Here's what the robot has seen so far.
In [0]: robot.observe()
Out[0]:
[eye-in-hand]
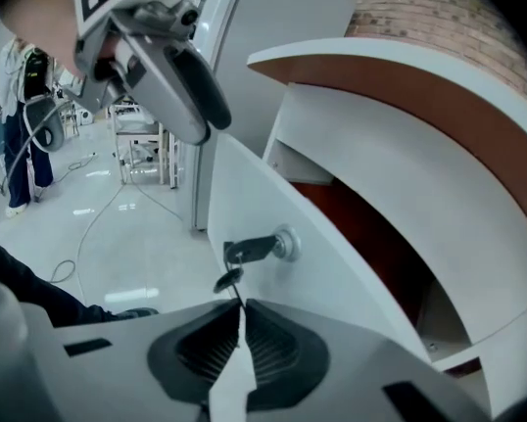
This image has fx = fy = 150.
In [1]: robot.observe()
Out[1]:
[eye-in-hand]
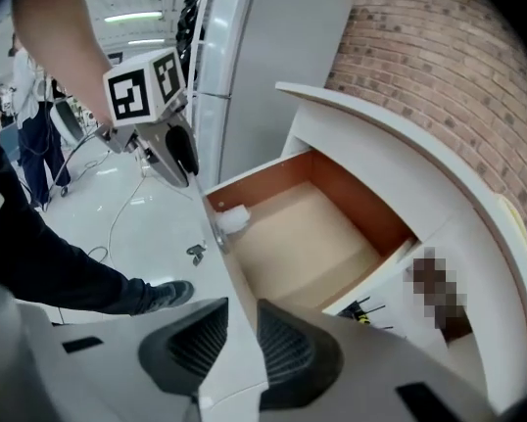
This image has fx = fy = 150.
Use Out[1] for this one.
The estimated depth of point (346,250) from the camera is 295 mm.
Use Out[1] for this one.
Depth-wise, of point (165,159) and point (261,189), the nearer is point (165,159).
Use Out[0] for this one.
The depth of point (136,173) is 1008 mm.
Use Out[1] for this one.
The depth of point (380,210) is 248 mm.
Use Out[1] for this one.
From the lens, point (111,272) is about 273 mm away.
